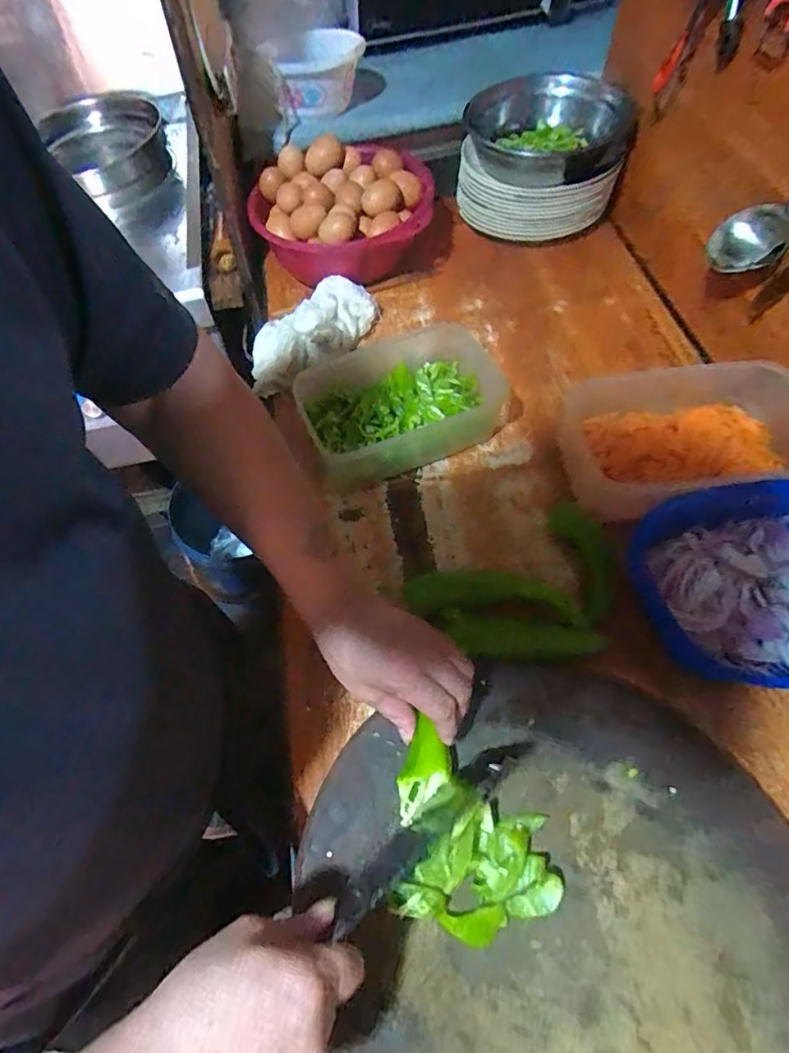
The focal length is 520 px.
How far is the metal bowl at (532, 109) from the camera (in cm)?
70.9
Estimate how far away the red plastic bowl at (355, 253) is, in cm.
75.2
